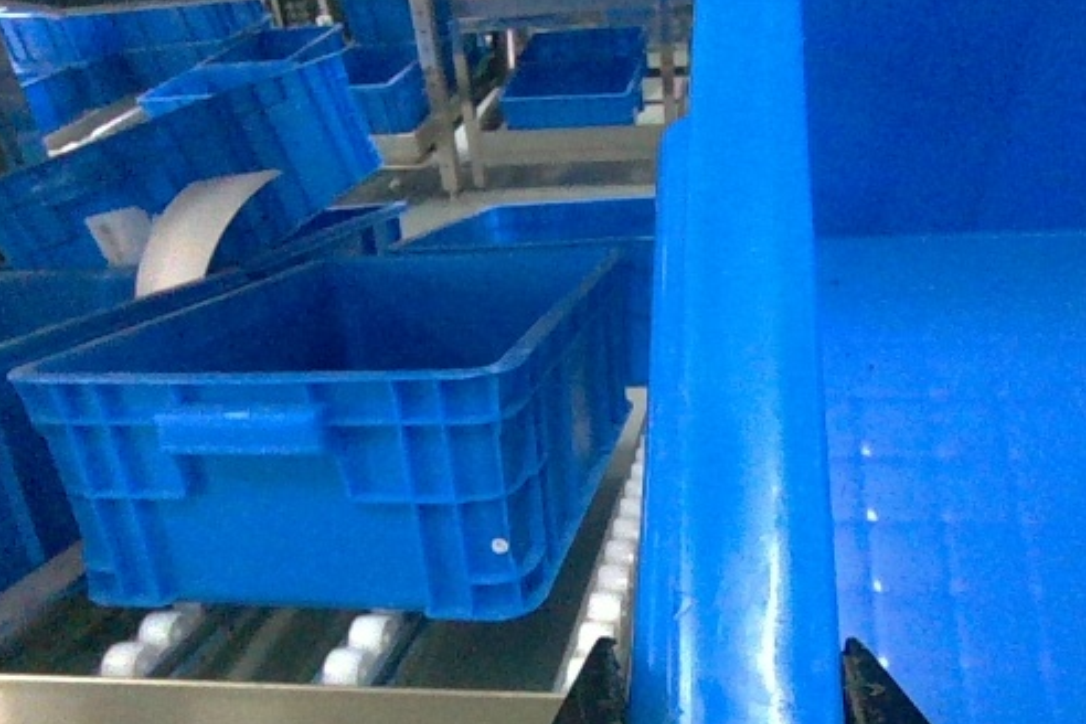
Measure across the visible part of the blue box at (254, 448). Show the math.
True size ≈ 43.2 cm
Endpoints: (56, 460), (622, 426)
Apparent size = sqrt((622 - 56)^2 + (460 - 426)^2) = 567 px
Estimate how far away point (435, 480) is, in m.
0.500
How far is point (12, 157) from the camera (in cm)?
111.5
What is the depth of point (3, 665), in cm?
53.8
